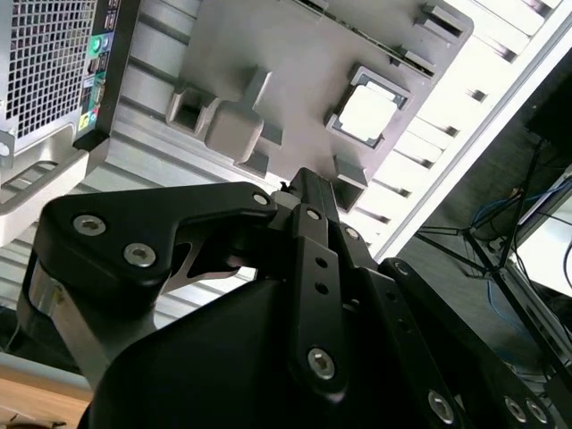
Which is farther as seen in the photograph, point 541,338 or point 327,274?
point 541,338

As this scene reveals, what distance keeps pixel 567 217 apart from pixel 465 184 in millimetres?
343

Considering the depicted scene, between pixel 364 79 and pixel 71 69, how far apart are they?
0.235 meters

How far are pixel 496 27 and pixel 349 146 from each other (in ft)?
0.528

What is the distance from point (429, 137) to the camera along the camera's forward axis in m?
0.358

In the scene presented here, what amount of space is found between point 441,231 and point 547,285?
1.677 ft

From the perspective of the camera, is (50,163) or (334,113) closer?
(50,163)

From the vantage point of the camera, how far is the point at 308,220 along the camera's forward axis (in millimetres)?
115

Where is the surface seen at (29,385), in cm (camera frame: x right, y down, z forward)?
(-57.4, 39.0, 79.1)

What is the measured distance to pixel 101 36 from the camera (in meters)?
0.281

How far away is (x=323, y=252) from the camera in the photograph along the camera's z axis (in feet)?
0.322

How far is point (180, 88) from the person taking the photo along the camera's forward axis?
312 mm

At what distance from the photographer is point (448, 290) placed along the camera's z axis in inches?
61.48

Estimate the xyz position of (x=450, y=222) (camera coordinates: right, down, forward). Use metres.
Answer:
(0.663, 0.040, 1.408)

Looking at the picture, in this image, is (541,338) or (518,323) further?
(518,323)

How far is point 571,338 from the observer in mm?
1019

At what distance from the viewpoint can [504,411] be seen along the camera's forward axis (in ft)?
0.249

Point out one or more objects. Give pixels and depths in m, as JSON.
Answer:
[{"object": "cpu", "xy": [368, 113], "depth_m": 0.325}, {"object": "grey moulded fixture plate", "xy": [295, 54], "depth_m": 0.315}]
